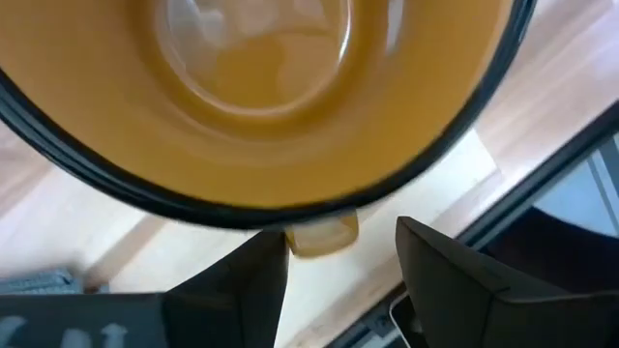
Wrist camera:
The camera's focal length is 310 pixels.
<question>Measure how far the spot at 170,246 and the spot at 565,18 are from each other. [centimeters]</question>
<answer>24.1 centimeters</answer>
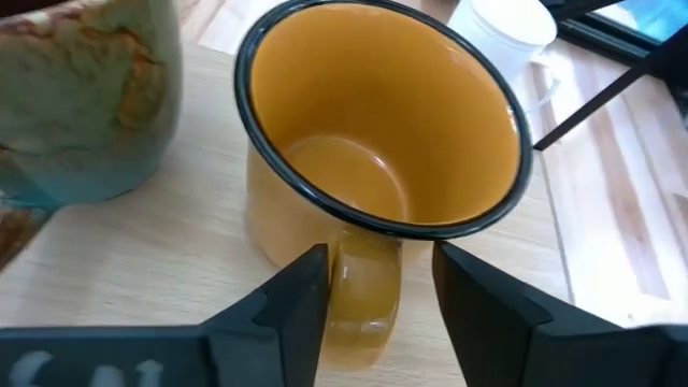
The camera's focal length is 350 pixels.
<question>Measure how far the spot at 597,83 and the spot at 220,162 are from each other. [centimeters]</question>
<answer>50.6 centimeters</answer>
